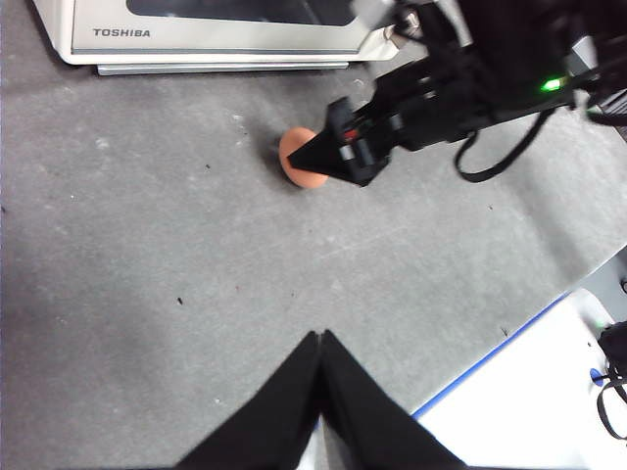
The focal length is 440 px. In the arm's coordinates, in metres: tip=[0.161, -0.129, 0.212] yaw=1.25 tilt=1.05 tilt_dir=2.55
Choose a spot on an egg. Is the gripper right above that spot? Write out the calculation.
Egg: at (310, 180)
Where the gripper would land: (185, 460)
Offset right in the picture ≈ 0.064 m
Offset up in the picture ≈ 0.224 m
Picture right, in the arm's axes = (cos(yaw), sin(yaw)) = (cos(1.25), sin(1.25)) = (0.315, 0.949)
Picture up, in the arm's axes = (-sin(yaw), cos(yaw)) = (-0.949, 0.315)
Move = offset right × picture right + offset up × picture up = 0.064 × (0.315, 0.949) + 0.224 × (-0.949, 0.315) = (-0.192, 0.131) m
Goal = tip + move = (0.161, -0.129) + (-0.192, 0.131) = (-0.031, 0.002) m
Length of the move = √((-0.192)² + 0.131²) = 0.232 m
Lined up (within 0.02 m)? 0.232 ≥ 0.02, so no
